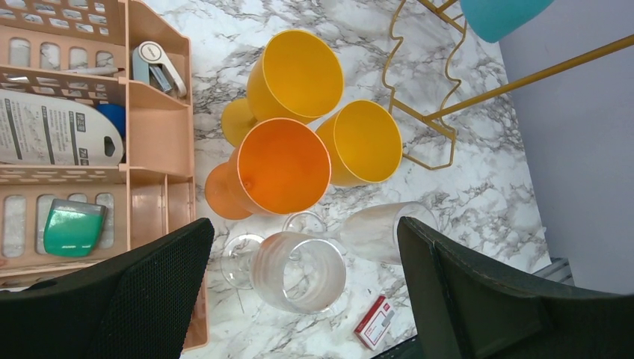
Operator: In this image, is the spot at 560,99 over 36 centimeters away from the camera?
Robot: Yes.
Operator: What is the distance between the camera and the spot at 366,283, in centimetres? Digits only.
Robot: 48.9
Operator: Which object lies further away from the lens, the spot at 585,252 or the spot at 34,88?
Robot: spot at 585,252
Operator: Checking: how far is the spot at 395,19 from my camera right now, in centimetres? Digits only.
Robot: 60.7
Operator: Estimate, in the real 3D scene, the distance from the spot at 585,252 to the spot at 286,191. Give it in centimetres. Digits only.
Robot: 76.1
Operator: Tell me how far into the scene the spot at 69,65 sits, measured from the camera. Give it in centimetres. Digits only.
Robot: 34.4
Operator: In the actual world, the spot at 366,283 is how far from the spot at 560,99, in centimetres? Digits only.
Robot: 62.1
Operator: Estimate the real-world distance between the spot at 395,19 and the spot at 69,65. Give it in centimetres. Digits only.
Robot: 52.0
